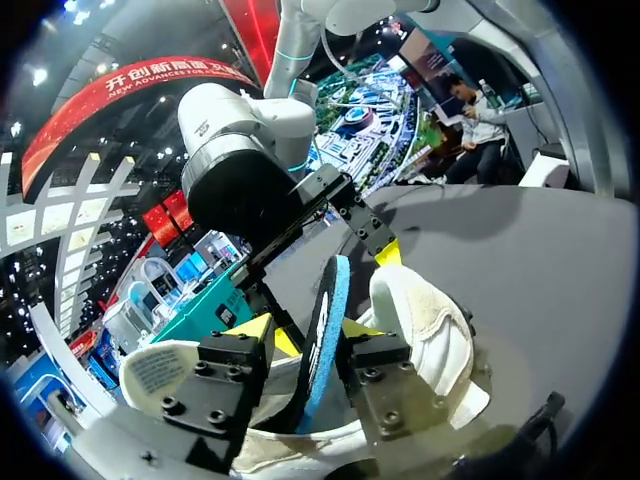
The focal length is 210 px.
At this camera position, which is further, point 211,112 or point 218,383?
point 211,112

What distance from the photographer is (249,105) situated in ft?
0.77

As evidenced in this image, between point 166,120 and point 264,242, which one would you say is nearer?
point 264,242

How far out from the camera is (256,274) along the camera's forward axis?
0.595 feet

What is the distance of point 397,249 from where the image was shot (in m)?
0.13

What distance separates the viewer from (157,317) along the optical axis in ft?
13.23

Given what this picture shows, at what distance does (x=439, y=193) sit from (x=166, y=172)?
7124 millimetres

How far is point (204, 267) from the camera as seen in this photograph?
5.66m

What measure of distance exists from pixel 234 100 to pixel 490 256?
356mm

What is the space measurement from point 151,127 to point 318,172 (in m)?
5.76

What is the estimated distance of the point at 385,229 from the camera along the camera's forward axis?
0.445ft

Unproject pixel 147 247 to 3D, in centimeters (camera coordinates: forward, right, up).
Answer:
(533.9, -535.9, -26.7)

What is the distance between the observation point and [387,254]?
131 millimetres

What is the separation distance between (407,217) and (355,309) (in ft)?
0.84

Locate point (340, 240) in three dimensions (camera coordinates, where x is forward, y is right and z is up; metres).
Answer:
(0.636, 0.084, -0.004)

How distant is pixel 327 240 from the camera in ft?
2.40

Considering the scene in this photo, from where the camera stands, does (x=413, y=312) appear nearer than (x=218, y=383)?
No
